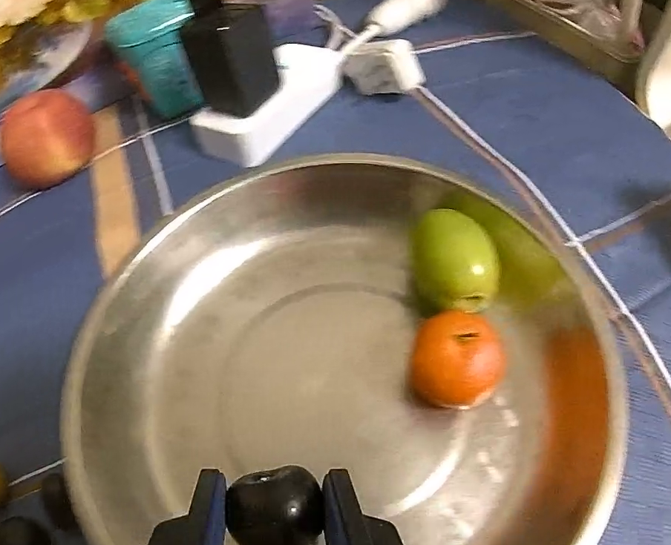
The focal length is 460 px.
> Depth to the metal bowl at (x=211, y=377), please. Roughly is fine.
20 cm
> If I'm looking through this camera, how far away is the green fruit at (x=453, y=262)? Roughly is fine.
19 cm
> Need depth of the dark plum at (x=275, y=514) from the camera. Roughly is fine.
10 cm
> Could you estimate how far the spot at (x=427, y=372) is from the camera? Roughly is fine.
17 cm
